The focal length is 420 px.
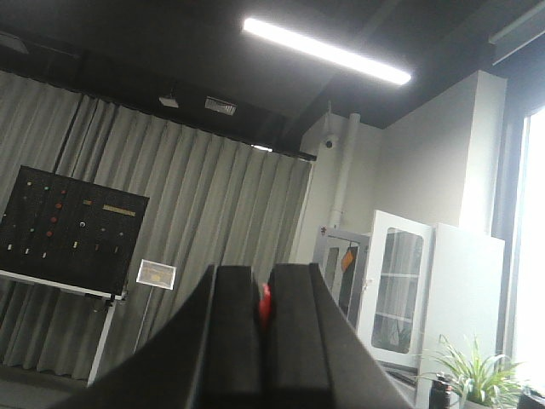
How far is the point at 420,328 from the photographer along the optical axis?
2.271 m

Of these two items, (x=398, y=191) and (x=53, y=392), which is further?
(x=398, y=191)

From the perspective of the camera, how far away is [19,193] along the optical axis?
10.396 feet

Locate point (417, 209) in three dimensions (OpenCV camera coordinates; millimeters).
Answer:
(1291, 197, 3531)

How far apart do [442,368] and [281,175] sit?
2.595 m

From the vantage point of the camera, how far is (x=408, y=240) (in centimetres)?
233.5

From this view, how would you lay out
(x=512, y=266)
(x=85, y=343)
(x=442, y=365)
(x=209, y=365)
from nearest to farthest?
(x=209, y=365)
(x=442, y=365)
(x=512, y=266)
(x=85, y=343)

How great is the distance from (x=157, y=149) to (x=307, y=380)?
4.262 meters

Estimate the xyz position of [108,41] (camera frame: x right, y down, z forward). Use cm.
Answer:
(-129.1, -120.5, 353.8)

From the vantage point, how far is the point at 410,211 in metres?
3.631

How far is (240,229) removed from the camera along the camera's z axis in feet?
13.816

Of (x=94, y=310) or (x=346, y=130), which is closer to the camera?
(x=94, y=310)

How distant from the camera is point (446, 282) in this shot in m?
2.313

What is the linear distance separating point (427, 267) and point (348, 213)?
207.3cm

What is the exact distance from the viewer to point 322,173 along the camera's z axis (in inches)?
173.81

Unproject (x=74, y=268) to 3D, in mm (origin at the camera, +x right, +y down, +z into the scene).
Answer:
(-1412, 624, 3171)

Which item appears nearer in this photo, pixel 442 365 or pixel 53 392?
pixel 442 365

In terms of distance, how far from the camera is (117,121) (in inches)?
163.50

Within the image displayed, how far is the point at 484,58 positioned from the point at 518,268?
5.292ft

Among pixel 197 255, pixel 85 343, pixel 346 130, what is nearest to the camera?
pixel 85 343

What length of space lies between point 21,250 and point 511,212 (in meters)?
3.504

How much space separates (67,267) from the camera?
3160mm

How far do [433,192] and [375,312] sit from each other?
4.985 ft
